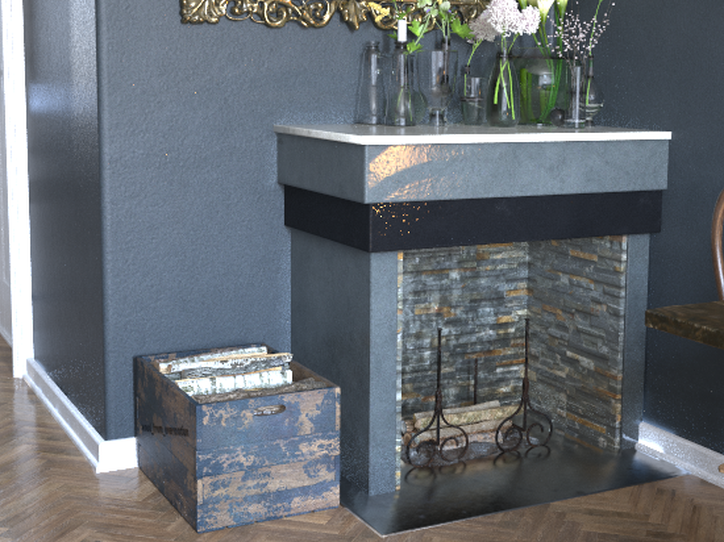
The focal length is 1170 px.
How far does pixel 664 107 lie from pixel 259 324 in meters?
1.36

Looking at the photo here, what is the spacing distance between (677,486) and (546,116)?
1166mm

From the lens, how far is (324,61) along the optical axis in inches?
138

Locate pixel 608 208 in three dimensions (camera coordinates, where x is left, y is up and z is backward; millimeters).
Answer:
(-711, 180, -3318)

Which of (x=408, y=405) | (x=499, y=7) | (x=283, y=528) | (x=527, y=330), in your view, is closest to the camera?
(x=283, y=528)

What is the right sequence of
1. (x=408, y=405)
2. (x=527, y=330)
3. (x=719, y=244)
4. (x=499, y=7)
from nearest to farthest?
1. (x=719, y=244)
2. (x=499, y=7)
3. (x=527, y=330)
4. (x=408, y=405)

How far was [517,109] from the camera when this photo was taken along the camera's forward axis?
136 inches

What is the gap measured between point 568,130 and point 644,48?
0.38m

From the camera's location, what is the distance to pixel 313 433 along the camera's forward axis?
9.90 ft

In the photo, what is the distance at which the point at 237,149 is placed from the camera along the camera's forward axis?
3428 mm

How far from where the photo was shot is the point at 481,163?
309 cm

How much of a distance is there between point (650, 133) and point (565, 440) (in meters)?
0.99

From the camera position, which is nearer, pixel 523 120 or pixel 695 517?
pixel 695 517

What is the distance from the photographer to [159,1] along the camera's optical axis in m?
3.26

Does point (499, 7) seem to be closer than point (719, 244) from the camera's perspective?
No

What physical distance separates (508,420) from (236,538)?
1059 millimetres

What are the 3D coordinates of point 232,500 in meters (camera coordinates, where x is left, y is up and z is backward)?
(0.32, -0.57, -2.95)

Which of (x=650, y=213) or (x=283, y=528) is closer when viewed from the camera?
(x=283, y=528)

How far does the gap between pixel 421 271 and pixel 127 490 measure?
1115 mm

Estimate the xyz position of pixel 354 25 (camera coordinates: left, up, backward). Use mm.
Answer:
(21, 732, -3464)

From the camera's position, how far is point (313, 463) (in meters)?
3.03

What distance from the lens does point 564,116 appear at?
349 centimetres

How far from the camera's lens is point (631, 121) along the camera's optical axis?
3.50 m
